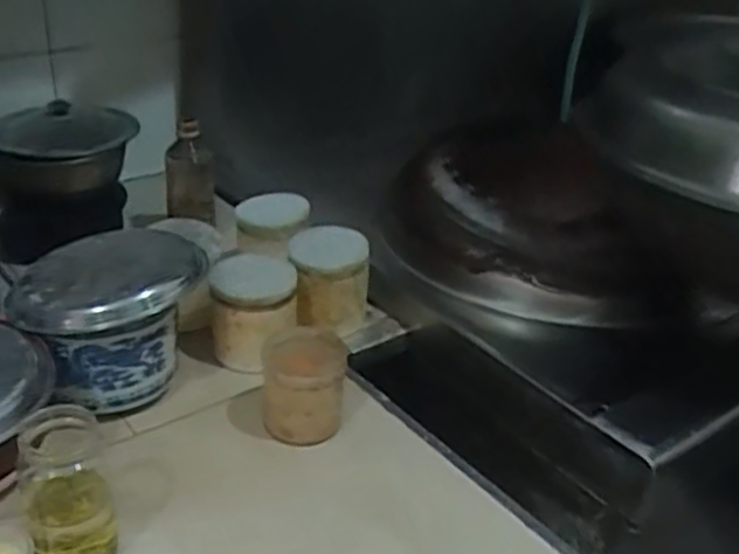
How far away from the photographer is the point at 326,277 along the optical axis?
3.063 feet

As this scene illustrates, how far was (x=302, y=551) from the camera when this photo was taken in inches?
27.52

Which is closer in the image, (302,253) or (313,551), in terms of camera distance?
(313,551)

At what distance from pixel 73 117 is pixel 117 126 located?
6.5cm

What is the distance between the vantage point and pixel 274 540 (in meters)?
0.705

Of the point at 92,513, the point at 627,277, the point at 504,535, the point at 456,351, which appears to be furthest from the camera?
the point at 627,277

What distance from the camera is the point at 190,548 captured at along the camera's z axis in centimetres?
68.2

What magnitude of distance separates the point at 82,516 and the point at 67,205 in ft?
1.753

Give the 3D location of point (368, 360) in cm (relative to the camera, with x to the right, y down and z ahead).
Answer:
(-0.1, 10.1, 96.1)

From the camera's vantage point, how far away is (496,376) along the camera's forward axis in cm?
88.5

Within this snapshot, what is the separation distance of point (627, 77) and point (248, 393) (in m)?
0.565

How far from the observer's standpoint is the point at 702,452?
81.0cm

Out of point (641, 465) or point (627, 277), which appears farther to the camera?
point (627, 277)

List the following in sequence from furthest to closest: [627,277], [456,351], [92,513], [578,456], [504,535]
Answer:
1. [627,277]
2. [456,351]
3. [578,456]
4. [504,535]
5. [92,513]

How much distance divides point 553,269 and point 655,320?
0.149 metres

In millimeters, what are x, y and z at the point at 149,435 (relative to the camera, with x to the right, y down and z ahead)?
(-225, 162, 798)

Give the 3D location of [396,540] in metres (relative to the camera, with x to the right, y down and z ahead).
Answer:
(0.024, 0.235, 0.708)

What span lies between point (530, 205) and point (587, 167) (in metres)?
0.105

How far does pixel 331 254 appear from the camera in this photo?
949 mm

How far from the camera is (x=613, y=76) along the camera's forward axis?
94.5 cm

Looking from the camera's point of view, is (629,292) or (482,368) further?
(629,292)

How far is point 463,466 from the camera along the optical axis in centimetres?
79.1

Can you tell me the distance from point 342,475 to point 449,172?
549 mm
